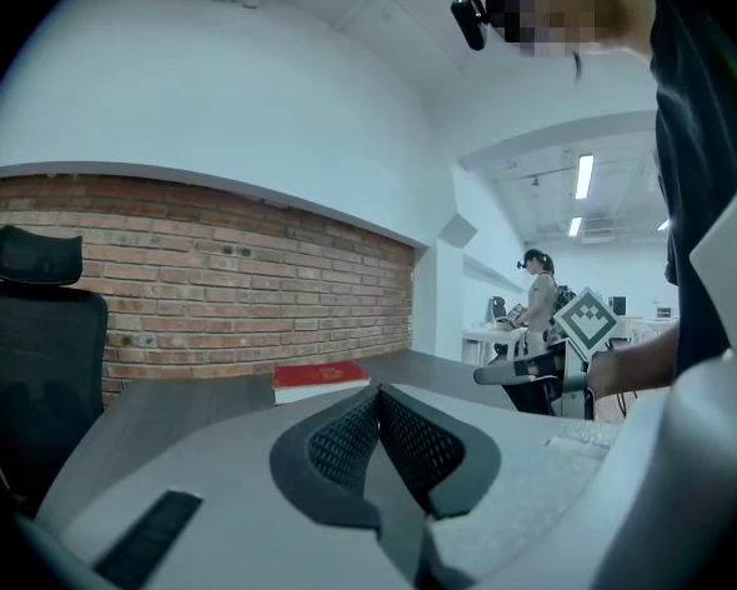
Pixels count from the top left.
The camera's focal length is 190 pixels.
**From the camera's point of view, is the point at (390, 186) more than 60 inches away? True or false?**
False.

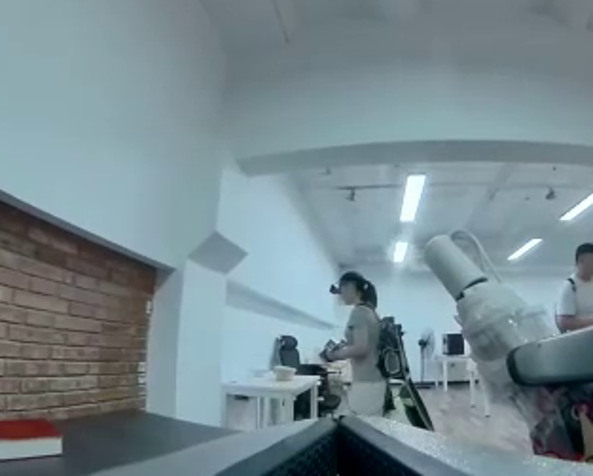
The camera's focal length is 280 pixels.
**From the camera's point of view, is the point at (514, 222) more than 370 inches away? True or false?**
False.

